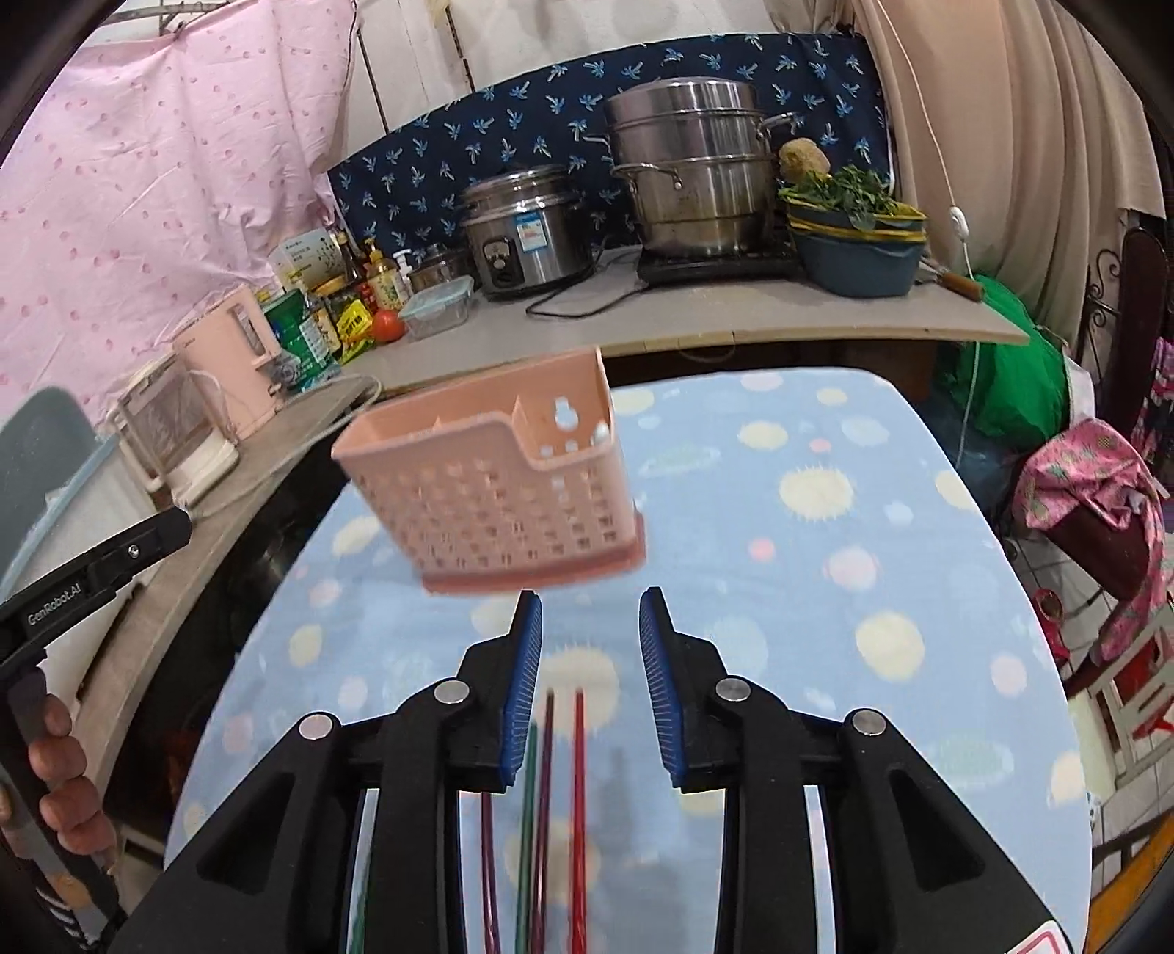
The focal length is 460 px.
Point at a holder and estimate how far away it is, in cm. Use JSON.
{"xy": [491, 500], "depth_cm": 28.2}
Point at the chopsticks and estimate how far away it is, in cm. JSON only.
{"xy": [547, 792], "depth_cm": 21.3}
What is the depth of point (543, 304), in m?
0.783
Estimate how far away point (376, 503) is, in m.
0.298
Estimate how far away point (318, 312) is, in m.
0.852
